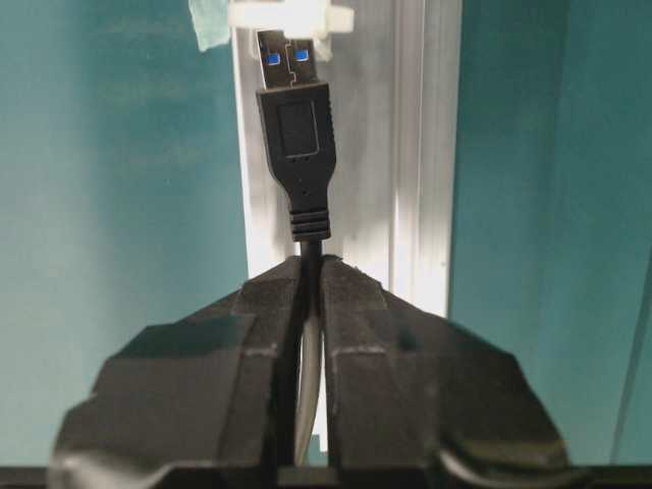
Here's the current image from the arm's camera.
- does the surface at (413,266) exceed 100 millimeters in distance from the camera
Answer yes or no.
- Yes
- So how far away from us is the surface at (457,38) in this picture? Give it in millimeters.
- About 179 millimeters
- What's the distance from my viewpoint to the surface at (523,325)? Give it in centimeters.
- About 24.1 centimeters
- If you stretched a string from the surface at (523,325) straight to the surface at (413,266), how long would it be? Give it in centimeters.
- About 5.8 centimeters
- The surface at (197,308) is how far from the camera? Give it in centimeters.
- About 22.1 centimeters
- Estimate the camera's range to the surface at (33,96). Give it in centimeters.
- About 19.0 centimeters
